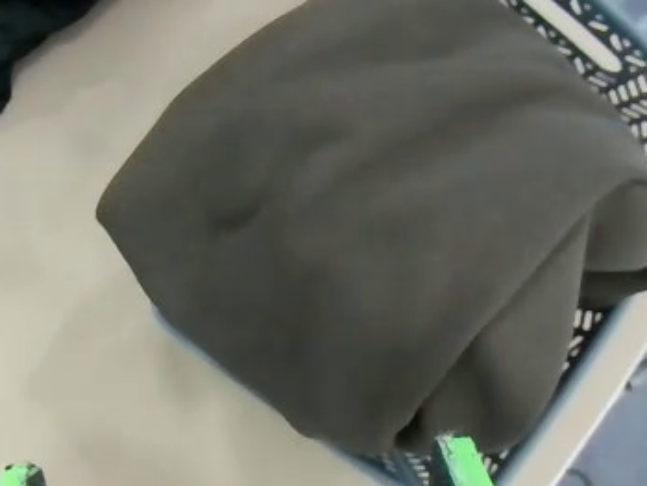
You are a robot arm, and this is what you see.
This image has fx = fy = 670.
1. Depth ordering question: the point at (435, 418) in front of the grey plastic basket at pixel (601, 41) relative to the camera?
Yep.
